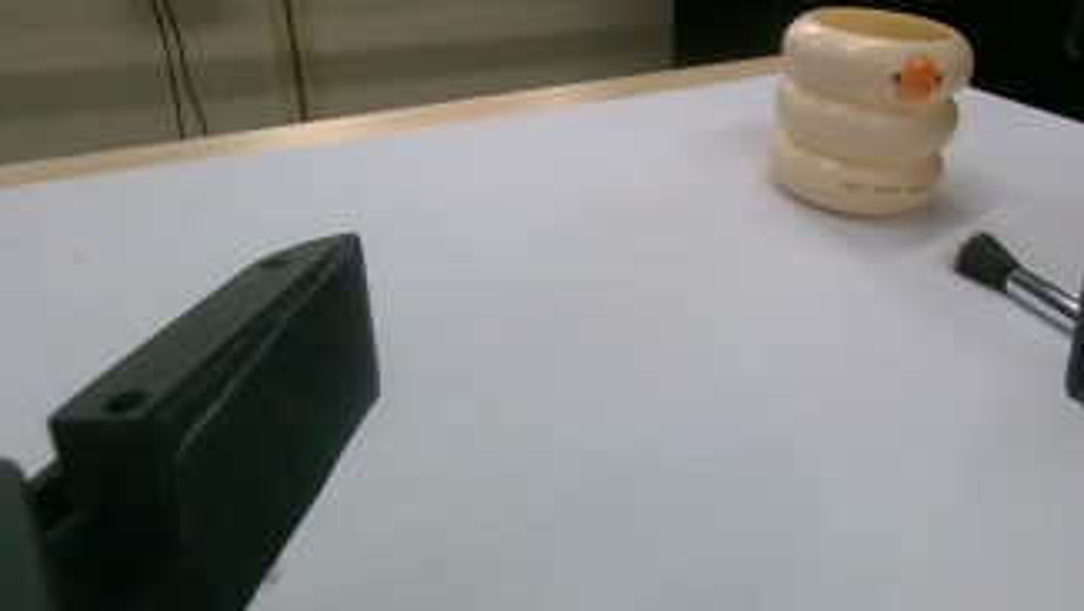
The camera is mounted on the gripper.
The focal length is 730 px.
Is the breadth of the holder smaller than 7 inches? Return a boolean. true
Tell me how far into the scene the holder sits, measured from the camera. Its depth is about 14.8 inches.
